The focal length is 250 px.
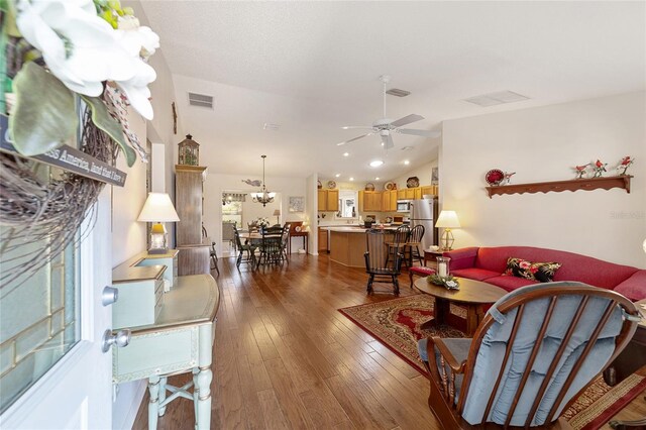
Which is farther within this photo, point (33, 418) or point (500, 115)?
point (500, 115)

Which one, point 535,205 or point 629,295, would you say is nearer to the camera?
point 629,295

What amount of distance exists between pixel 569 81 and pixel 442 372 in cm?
369

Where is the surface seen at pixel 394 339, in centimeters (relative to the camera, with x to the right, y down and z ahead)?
(72, 126, 249)

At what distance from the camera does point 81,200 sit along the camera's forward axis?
0.53 metres

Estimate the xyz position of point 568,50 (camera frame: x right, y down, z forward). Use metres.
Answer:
(2.40, -1.60, 2.40)

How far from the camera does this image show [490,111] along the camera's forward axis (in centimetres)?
392

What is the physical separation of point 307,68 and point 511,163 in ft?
11.0

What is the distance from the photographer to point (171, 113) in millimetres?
3168

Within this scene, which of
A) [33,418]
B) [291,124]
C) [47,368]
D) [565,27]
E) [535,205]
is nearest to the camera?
[33,418]

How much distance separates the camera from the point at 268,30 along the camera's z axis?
2.28m

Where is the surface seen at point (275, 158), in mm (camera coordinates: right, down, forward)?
(-1256, -1467, 6426)

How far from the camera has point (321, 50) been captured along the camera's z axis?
101 inches

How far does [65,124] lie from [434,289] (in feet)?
9.08

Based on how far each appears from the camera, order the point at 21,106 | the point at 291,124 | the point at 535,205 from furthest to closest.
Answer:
the point at 291,124 → the point at 535,205 → the point at 21,106

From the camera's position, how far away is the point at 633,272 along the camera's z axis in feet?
8.53

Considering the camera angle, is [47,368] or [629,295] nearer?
[47,368]

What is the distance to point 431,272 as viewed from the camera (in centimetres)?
334

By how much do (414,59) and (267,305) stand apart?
3529mm

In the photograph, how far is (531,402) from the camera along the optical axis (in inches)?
42.2

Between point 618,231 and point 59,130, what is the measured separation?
15.8 ft

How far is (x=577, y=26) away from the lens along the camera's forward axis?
6.89ft

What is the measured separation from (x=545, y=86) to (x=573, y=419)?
135 inches
